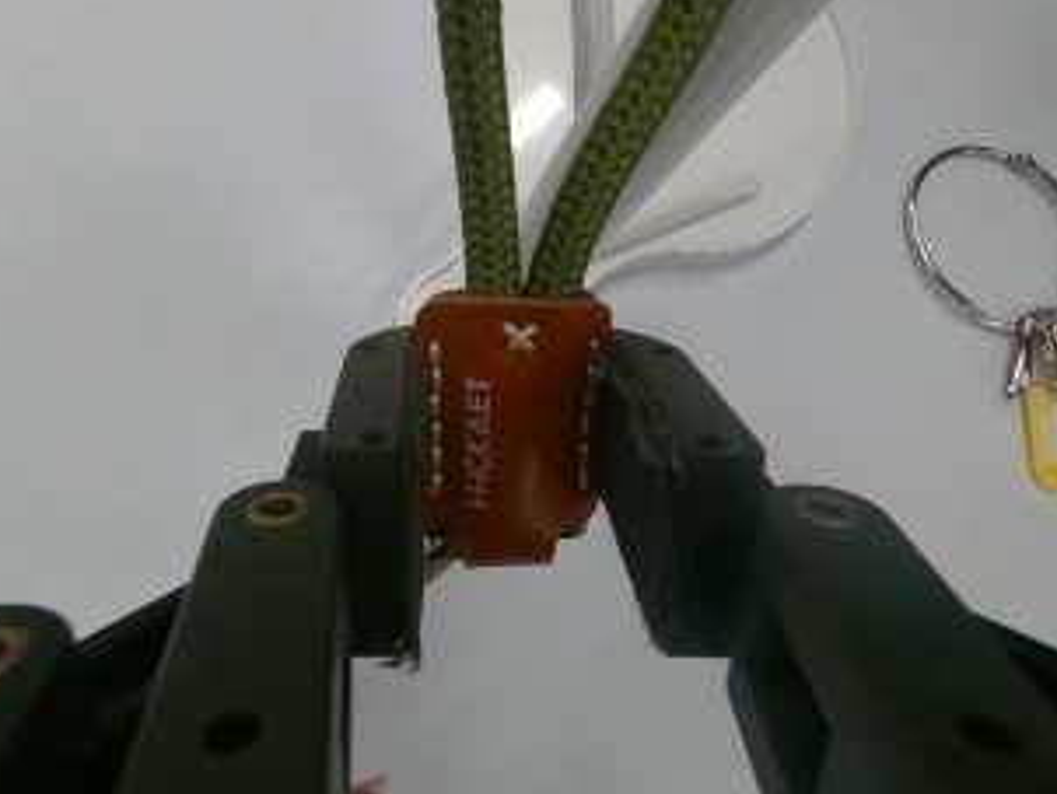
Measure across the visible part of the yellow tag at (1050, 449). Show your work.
Physical size ≈ 4.4 cm
Opposite edges: (1046, 385), (1054, 490)
Apparent size = √((1054 − 1046)² + (490 − 385)²) = 105 px
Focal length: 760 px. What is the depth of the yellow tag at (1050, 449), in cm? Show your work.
Distance = focal length × physical size ÷ apparent size = 760 × 4.4 ÷ 105 = 31.8 cm
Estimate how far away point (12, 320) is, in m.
0.246
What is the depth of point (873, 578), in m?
0.066
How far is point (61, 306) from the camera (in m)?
0.250
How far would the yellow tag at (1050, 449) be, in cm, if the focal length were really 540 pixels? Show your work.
Distance = focal length × physical size ÷ apparent size = 540 × 4.4 ÷ 105 = 22.6 cm
